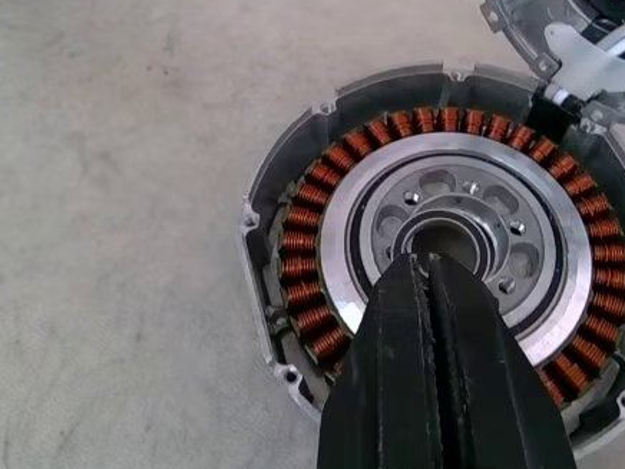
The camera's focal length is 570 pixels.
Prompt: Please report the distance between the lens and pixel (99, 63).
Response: 17.8cm

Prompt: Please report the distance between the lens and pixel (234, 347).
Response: 13.6cm

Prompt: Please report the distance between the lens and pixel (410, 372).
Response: 7.0cm

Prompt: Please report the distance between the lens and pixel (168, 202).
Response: 15.4cm

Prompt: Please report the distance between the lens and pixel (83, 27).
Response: 18.5cm

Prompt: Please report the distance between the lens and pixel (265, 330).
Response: 11.0cm

